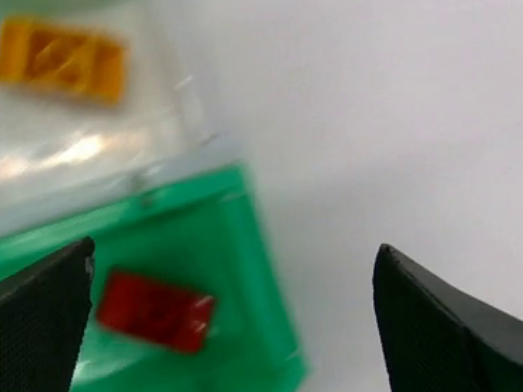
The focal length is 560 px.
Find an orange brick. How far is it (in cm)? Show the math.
Pixel: (42, 56)
Endpoints: (55, 92), (67, 28)
Apparent size = √((67 − 55)² + (92 − 28)²) = 65 px
Real size ≈ 3.2 cm
Depth = focal length × real size / apparent size = 560 × 3.2 / 65 = 27.6 cm
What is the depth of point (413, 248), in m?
0.353
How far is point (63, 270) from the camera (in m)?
0.128
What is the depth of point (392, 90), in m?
0.352
